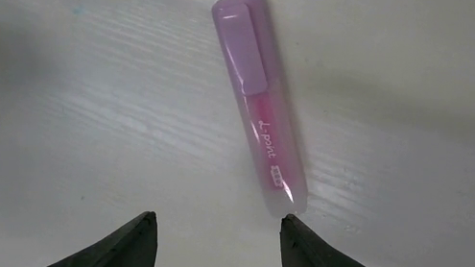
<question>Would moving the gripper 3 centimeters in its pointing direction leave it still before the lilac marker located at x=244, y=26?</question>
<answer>yes</answer>
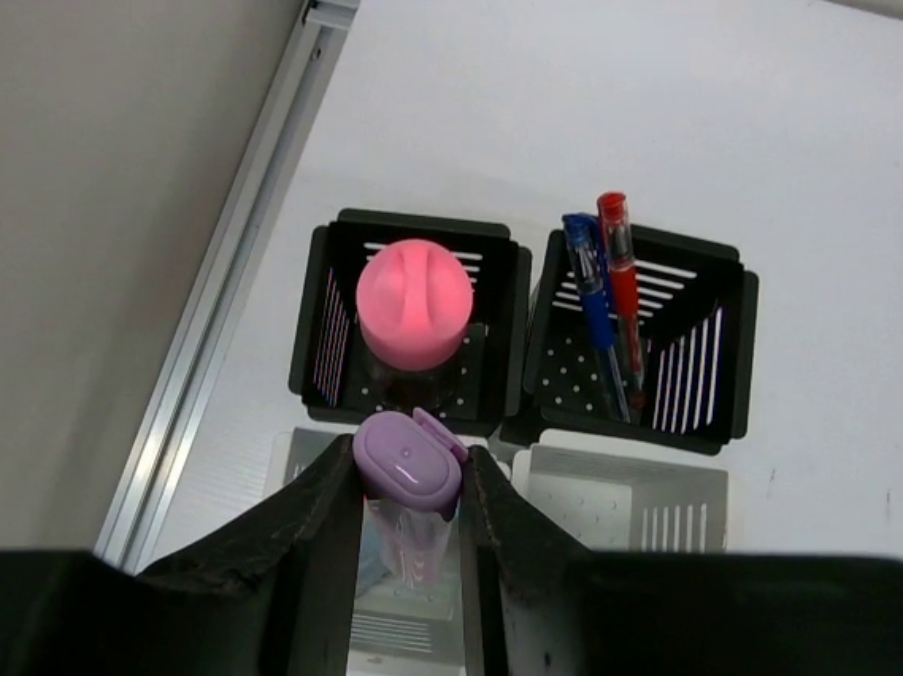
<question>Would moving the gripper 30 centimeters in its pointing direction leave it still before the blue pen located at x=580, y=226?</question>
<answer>no</answer>
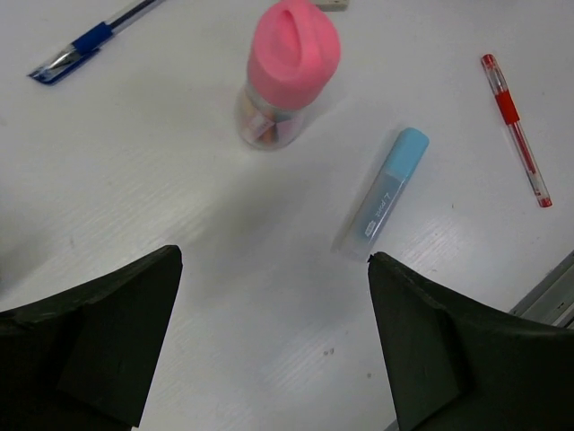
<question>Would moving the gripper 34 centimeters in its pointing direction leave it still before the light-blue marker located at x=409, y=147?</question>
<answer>no</answer>
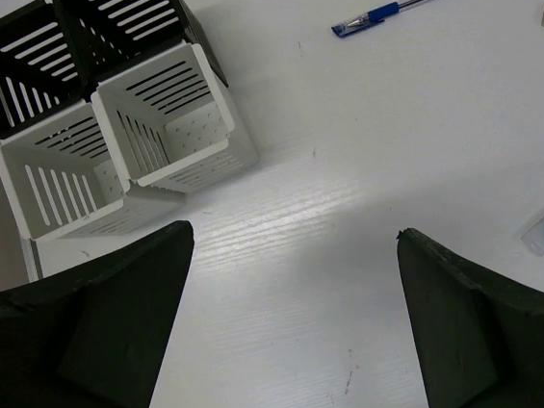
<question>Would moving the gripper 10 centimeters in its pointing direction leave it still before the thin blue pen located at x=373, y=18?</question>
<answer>yes</answer>
